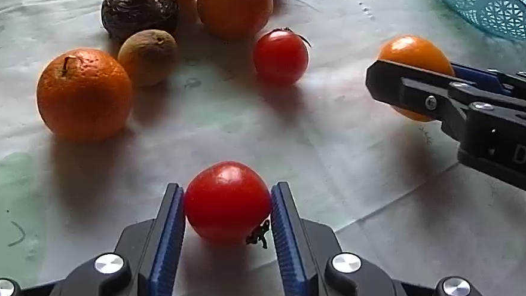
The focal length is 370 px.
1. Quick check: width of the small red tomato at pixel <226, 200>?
0.026 m.
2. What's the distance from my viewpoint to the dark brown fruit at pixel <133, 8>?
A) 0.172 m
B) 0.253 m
A) 0.172 m
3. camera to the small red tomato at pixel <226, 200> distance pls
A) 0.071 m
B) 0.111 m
B) 0.111 m
